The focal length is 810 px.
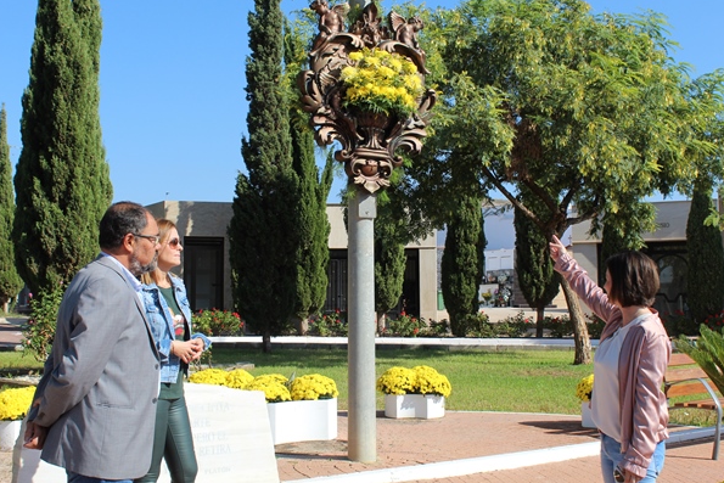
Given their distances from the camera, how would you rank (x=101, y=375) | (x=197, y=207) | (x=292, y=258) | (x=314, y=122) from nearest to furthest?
(x=101, y=375) → (x=314, y=122) → (x=292, y=258) → (x=197, y=207)

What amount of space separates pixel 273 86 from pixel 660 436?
17.8 metres

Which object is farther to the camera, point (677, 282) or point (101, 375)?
point (677, 282)

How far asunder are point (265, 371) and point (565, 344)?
10.1 metres

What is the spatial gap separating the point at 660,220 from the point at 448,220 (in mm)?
12862

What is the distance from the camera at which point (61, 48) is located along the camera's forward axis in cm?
1425

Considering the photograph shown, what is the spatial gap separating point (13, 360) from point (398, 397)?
996 cm

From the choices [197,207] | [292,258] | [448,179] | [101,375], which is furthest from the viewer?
[197,207]

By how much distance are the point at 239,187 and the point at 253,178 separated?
0.45m

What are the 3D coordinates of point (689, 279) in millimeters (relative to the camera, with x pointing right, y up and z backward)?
(10052, -1158, -25122)

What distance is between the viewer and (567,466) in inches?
285

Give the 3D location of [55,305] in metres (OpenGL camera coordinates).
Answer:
(-5.06, -1.06, -13.37)

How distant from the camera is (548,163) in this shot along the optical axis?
1530cm

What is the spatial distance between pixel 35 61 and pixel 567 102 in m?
9.33

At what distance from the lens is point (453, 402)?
11474 millimetres

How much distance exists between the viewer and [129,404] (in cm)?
321

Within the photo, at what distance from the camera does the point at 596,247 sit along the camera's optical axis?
2830 cm

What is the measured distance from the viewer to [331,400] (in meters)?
8.22

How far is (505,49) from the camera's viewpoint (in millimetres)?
14478

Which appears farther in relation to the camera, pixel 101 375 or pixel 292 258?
pixel 292 258

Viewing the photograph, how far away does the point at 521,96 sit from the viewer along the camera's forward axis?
572 inches

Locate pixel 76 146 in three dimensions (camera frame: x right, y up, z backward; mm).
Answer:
(-5031, 1670, -14255)

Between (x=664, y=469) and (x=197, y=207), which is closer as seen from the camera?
(x=664, y=469)
